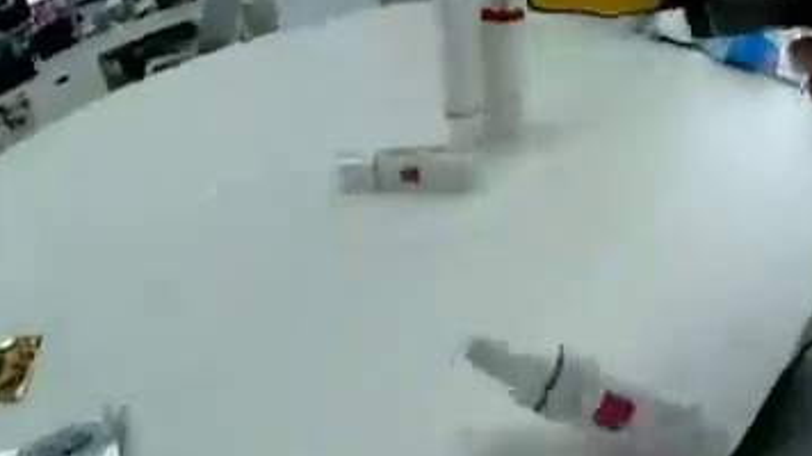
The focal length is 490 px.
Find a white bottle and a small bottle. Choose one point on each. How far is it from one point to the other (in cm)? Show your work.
White bottle: at (505, 69), depth ≈ 40.9 cm
Small bottle: at (398, 167), depth ≈ 37.2 cm
Offset across the image ≈ 13.4 cm
Depth offset = 40.9 − 37.2 = 3.7 cm
Straight-line distance = √(offset across the image² + depth offset²) = √(13.4² + 3.7²) = 13.9 cm
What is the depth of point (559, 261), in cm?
32.0
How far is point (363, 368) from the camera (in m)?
0.25
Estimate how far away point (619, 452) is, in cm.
21.5
